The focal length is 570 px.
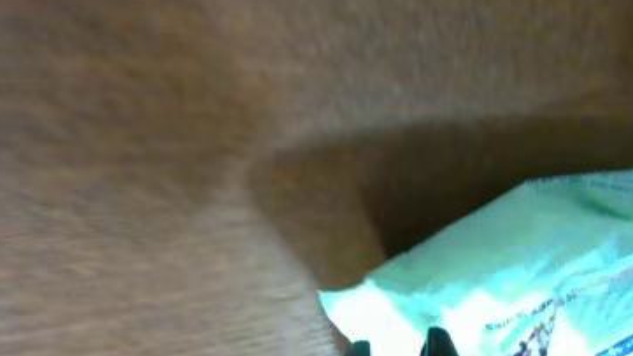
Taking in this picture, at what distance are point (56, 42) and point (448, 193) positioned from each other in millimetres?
85

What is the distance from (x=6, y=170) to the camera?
10.1cm

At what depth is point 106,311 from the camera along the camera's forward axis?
4.58 inches

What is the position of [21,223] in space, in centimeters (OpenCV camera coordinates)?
(-5.1, 0.8, 10.5)

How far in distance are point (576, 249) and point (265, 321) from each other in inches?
2.75

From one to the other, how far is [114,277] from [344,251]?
47mm

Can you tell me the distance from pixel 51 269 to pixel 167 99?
3.8 cm

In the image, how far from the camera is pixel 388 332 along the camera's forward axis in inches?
4.47

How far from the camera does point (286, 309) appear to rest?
0.129 m

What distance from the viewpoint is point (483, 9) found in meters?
0.118

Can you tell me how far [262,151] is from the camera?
11.4 cm

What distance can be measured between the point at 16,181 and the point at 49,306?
2.5 cm

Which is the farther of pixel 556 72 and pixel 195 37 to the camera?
pixel 556 72

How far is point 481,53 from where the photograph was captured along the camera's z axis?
121 millimetres

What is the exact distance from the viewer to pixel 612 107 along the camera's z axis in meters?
0.139

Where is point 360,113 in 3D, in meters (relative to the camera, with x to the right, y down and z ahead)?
(0.009, -0.013, 0.118)

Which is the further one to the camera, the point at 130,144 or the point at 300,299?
the point at 300,299

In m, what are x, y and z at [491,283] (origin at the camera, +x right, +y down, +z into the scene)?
(0.036, 0.022, 0.114)

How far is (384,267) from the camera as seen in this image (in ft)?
0.396

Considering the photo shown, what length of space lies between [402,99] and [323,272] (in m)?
0.042

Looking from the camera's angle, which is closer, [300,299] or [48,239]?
[48,239]
